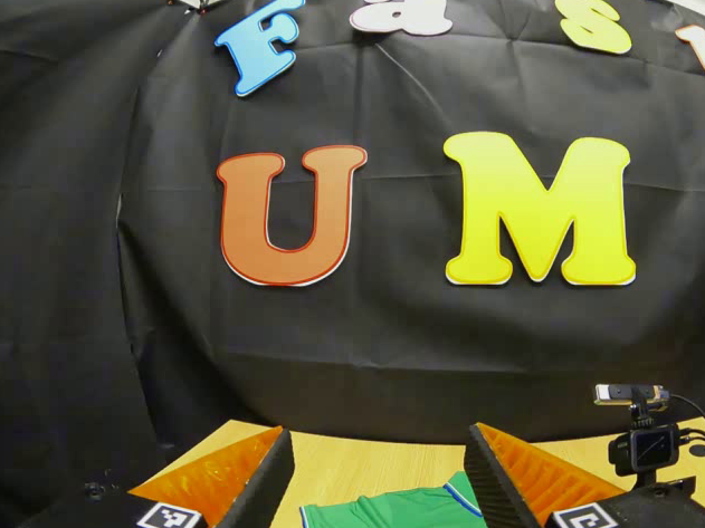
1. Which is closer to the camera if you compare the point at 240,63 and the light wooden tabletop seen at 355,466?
light wooden tabletop seen at 355,466
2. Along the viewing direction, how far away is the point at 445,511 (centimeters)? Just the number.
34.4
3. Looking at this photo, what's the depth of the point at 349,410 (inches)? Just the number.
23.7
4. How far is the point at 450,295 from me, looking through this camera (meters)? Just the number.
0.555
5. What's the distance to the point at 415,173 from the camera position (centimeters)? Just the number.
60.3
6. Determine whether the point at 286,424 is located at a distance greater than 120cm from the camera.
No.
